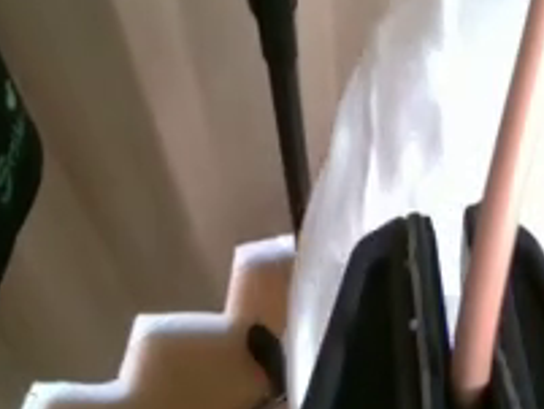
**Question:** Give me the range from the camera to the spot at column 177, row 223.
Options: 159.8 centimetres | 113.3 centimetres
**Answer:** 113.3 centimetres

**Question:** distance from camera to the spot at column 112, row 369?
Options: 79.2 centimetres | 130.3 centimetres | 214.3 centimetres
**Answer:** 130.3 centimetres

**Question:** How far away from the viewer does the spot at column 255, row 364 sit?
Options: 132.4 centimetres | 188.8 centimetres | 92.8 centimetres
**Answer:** 132.4 centimetres

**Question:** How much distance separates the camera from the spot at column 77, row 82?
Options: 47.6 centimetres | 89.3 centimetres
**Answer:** 89.3 centimetres

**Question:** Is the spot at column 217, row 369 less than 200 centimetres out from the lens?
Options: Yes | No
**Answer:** Yes

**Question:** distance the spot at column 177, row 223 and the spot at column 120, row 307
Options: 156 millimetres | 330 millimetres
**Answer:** 156 millimetres

